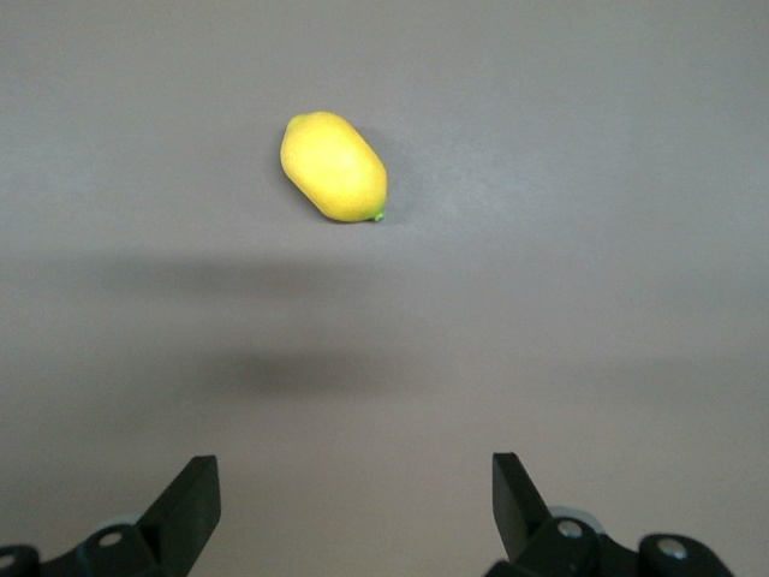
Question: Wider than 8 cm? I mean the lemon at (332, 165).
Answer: no

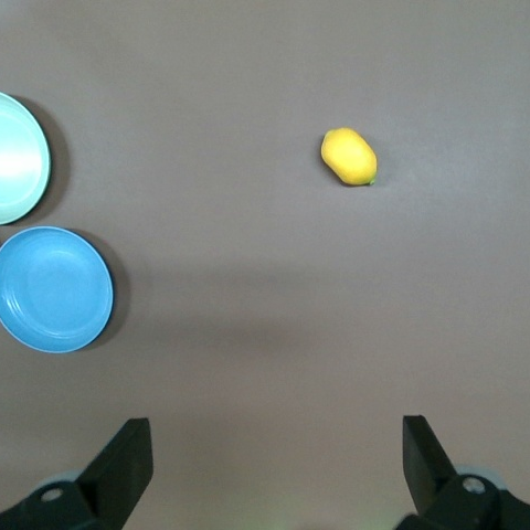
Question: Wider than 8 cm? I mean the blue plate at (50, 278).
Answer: yes

